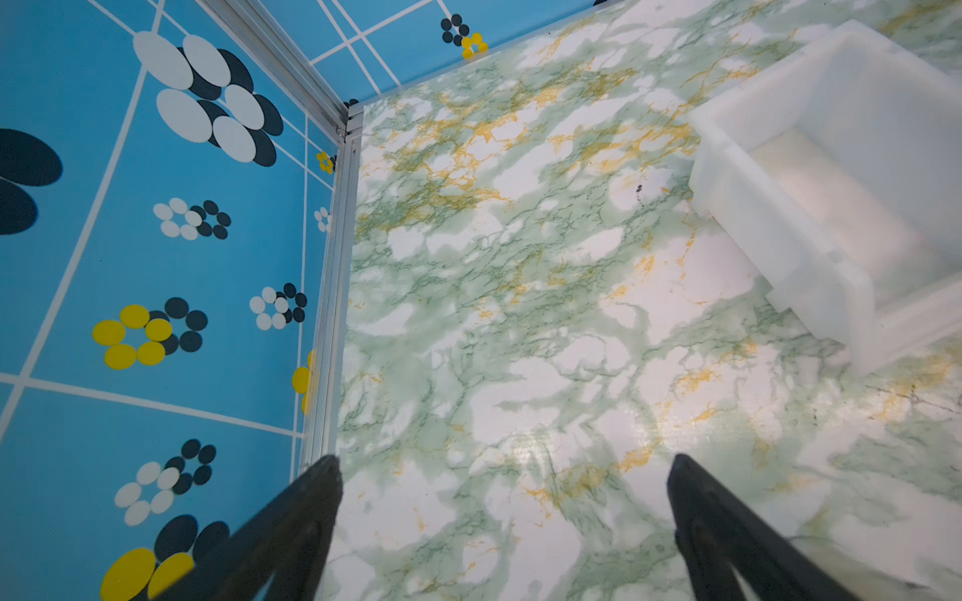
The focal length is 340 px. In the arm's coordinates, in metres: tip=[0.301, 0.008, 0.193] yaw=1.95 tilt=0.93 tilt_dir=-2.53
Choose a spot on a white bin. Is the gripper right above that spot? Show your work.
White bin: pixel (826, 174)
Where the gripper would land: (567, 456)
Error right in the picture: about 0.226 m
Error up in the picture: about 0.192 m
Picture right, in the arm's axes = (cos(yaw), sin(yaw)) = (cos(1.95), sin(1.95)) = (-0.370, 0.929)
Picture up, in the arm's axes = (-sin(yaw), cos(yaw)) = (-0.929, -0.370)
Move = error right * picture right + error up * picture up = 0.226 * (-0.370, 0.929) + 0.192 * (-0.929, -0.370) = (-0.262, 0.139) m
Goal = tip + move = (0.301, 0.008) + (-0.262, 0.139) = (0.039, 0.147) m
Distance to move = sqrt((-0.262)^2 + 0.139^2) = 0.297 m
Lined up (within 0.02 m)? 0.297 >= 0.02, so no
